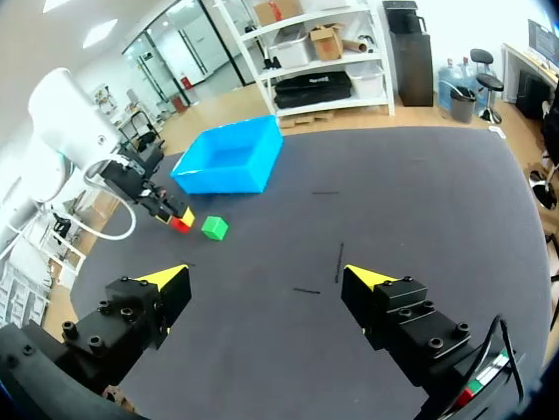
Say the depth of the spot at pixel (139, 38). Round it. Answer: ~260 cm
depth of the spot at pixel (439, 234)
Round it. Answer: ~23 cm
Which has more distance from the camera: the green cube near (215, 227) or the spot at pixel (376, 361)? Answer: the green cube near (215, 227)
